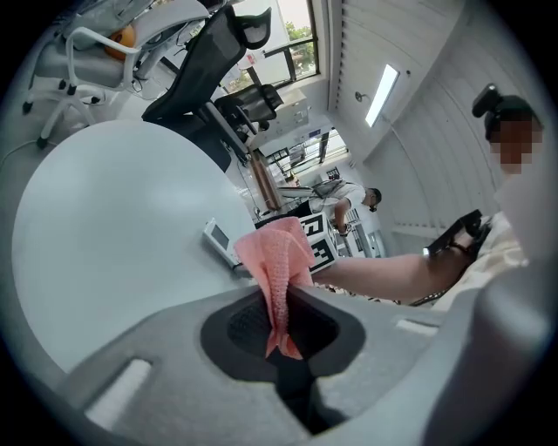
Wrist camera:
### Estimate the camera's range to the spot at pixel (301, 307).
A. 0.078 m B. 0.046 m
A

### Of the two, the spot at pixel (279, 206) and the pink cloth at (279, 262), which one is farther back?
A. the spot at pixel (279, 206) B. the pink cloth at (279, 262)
A

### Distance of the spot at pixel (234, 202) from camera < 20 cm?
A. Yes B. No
B

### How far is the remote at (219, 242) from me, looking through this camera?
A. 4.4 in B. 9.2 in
B

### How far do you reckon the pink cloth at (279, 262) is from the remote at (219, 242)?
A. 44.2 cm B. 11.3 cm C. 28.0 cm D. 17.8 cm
D

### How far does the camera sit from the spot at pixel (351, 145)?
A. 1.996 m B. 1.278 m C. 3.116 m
C

